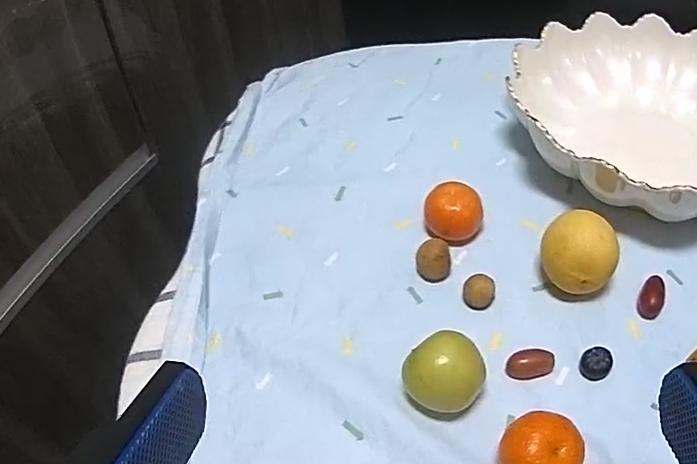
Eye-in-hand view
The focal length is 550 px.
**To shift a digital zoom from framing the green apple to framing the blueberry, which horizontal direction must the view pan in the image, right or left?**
Right

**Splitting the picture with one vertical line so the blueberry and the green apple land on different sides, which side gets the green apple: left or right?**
Left

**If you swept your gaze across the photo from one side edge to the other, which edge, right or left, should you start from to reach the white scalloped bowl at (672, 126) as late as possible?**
Left

